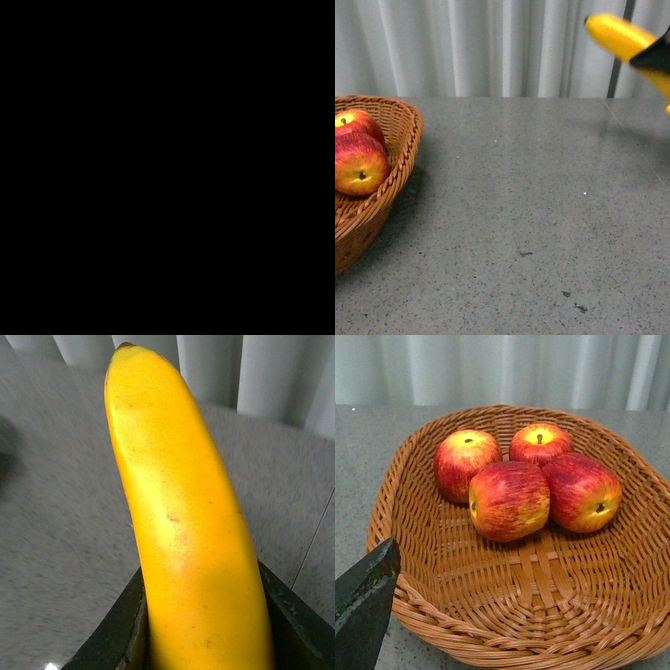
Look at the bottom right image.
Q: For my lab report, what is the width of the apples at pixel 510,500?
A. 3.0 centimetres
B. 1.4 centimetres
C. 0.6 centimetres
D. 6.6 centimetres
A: D
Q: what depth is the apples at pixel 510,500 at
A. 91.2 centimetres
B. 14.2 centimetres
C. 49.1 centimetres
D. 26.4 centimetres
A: D
